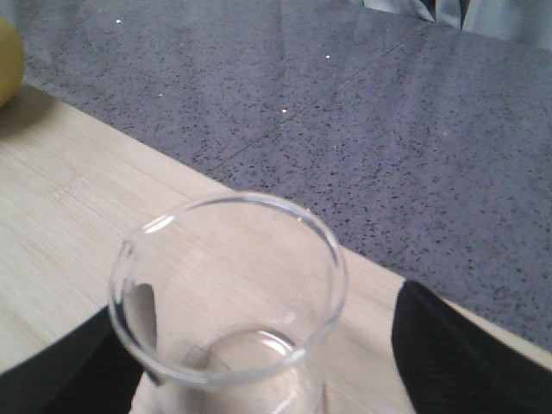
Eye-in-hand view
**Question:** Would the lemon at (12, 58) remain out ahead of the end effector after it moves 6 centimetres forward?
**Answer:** yes

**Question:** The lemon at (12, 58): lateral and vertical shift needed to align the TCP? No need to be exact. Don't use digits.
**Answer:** fourteen centimetres left / six centimetres up

